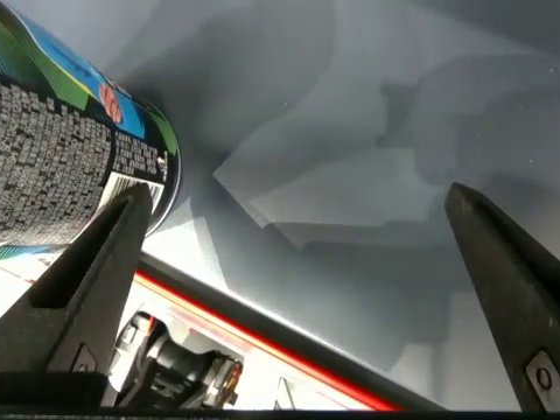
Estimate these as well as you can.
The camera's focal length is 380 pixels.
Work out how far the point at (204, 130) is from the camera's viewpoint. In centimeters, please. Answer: 15.6 cm.
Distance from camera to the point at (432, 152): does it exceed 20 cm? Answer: No.
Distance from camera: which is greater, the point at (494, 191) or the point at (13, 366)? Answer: The point at (494, 191).
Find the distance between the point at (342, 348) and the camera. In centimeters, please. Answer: 14.3 cm.
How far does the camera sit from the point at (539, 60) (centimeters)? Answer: 14.3 cm.
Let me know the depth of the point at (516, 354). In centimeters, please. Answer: 9.1 cm.
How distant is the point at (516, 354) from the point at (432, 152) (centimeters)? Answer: 7.7 cm.
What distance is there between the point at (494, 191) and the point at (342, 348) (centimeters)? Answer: 8.0 cm.
